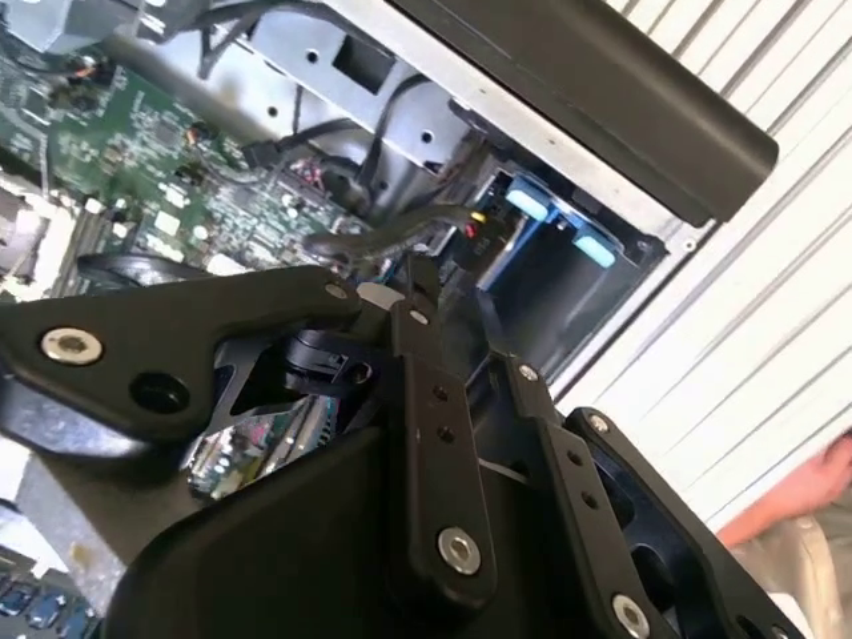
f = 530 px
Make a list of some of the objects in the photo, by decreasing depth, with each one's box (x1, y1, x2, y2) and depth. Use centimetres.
green circuit board: [0, 60, 363, 270], 33.0 cm
black cable: [318, 156, 359, 180], 32.0 cm
black cable: [357, 73, 430, 190], 25.8 cm
black cable: [76, 253, 214, 288], 22.4 cm

